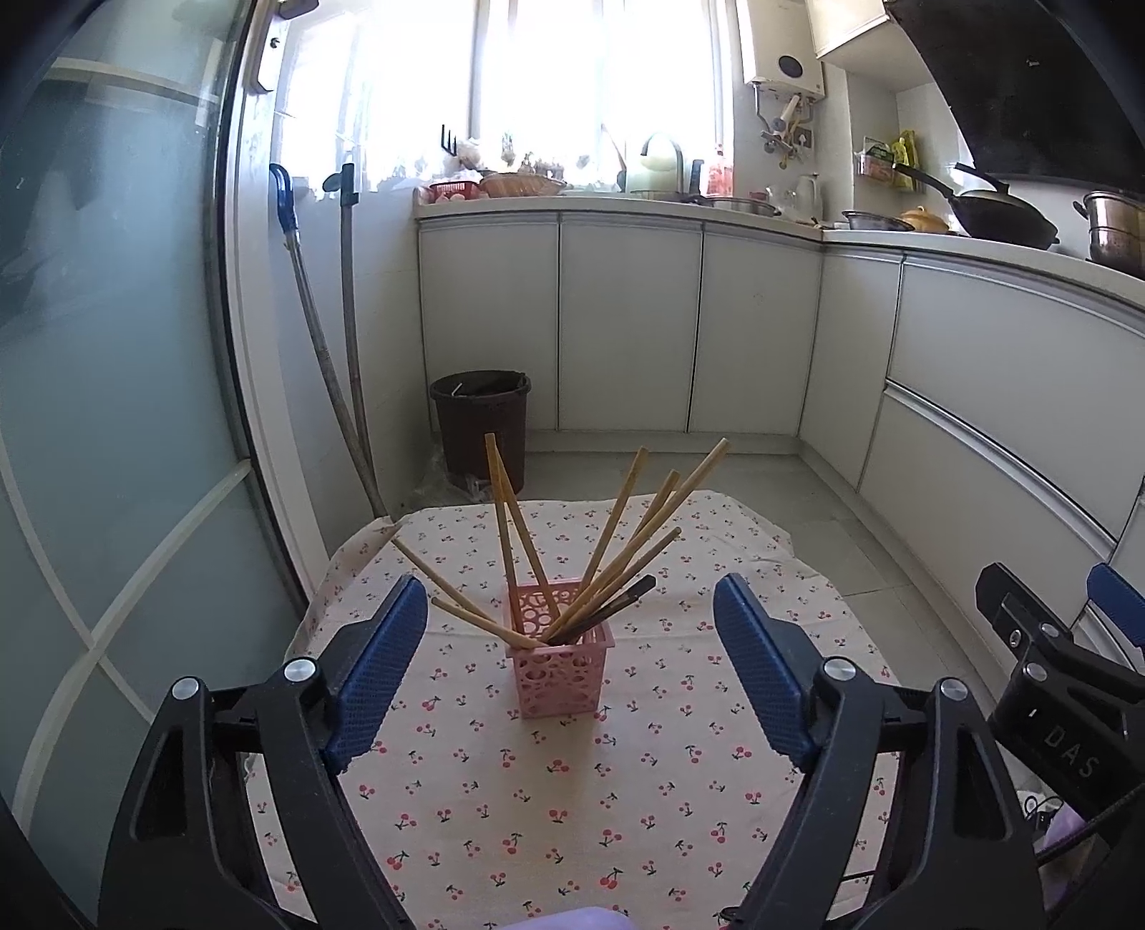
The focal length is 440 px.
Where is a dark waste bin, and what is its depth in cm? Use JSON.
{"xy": [474, 401], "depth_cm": 99.7}
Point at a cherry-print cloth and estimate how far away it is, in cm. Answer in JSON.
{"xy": [650, 805], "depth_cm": 25.8}
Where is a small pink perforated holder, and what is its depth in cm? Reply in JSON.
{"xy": [558, 679], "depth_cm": 30.8}
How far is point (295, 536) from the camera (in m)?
0.426
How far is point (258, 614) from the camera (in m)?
0.357
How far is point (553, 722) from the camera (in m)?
0.333
